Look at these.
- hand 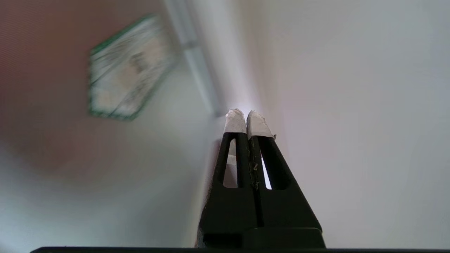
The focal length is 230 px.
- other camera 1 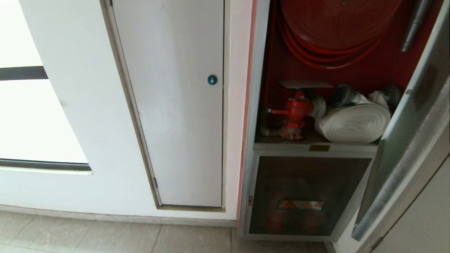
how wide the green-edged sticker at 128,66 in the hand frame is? 14.4 centimeters
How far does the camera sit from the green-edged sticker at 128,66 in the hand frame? 46.7 centimeters
